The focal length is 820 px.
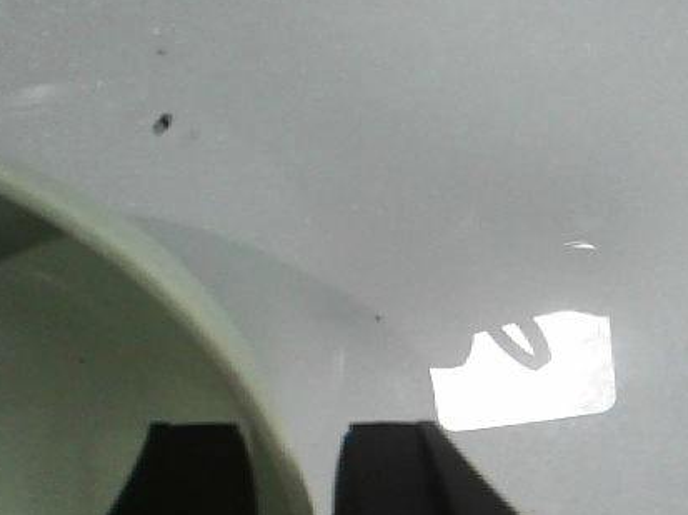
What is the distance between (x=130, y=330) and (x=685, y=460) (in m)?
0.12

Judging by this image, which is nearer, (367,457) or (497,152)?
(367,457)

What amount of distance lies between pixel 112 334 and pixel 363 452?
0.08 m

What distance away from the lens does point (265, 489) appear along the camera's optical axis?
0.15 meters

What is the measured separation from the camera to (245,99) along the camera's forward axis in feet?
0.51

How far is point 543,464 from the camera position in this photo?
0.17 metres

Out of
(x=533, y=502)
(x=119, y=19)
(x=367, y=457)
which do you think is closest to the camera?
(x=367, y=457)

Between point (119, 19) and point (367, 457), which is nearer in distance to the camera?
point (367, 457)

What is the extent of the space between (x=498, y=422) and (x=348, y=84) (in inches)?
2.94

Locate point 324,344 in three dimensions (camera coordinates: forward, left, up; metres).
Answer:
(0.167, 0.004, -0.018)

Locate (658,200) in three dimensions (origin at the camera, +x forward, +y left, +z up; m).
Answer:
(0.161, -0.059, 0.011)

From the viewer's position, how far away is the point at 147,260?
0.16 m

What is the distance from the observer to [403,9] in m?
0.15

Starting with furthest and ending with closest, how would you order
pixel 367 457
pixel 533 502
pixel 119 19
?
pixel 533 502, pixel 119 19, pixel 367 457

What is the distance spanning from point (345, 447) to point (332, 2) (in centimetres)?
8.6

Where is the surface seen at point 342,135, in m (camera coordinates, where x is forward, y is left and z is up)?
(0.158, 0.000, 0.023)

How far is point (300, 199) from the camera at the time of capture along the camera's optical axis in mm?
161

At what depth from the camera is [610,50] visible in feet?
0.51

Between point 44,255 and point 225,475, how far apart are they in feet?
0.26

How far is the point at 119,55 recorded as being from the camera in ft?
0.51

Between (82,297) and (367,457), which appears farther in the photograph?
(82,297)

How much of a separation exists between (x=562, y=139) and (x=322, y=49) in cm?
4.8

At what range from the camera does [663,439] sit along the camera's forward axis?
17.2cm
